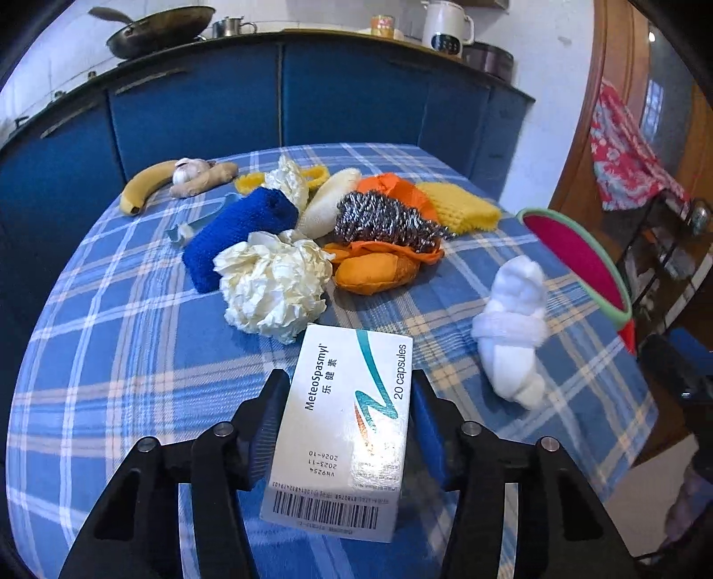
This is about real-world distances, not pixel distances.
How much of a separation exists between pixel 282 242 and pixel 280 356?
0.216 ft

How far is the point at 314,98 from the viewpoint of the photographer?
1.709ft

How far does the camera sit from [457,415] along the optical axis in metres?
0.09

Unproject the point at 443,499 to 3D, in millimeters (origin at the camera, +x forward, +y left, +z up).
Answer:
(96, -42, -89)

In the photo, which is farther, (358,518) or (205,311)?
(205,311)

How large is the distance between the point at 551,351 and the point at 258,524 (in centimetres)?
20.5

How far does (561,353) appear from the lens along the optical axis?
0.15 meters

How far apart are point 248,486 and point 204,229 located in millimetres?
152

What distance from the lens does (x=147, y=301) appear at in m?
0.16

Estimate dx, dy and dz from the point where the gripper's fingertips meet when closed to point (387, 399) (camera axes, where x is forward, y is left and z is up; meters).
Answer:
(-0.028, -0.015, -0.003)

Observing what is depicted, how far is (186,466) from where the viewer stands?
6.1 cm

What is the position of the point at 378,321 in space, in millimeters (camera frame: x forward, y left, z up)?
(166, -17, -11)

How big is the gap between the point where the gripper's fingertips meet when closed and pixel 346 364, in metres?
0.02

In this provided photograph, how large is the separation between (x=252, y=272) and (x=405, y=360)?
0.266 feet

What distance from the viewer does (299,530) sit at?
0.09 metres

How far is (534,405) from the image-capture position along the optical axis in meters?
0.12

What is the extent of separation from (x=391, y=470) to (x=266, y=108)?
0.67 metres

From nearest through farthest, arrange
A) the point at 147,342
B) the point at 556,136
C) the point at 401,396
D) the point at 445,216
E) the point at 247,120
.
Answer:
the point at 401,396 < the point at 147,342 < the point at 445,216 < the point at 247,120 < the point at 556,136

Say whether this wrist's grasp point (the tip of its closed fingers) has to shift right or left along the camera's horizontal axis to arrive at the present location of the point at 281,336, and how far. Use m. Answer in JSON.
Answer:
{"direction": "left", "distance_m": 0.034}

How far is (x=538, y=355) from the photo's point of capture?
0.15 meters

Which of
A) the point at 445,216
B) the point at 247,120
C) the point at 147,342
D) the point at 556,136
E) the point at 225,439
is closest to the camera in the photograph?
the point at 225,439

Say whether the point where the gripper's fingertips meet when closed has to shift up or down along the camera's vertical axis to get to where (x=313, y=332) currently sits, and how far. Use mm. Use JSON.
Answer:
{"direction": "up", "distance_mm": 22}

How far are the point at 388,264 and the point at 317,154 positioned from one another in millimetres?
300

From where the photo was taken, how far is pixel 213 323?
157mm

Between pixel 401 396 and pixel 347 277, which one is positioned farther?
pixel 347 277

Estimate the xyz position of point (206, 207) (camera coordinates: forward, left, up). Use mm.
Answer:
(258, 157, 106)

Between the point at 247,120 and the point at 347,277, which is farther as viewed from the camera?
the point at 247,120
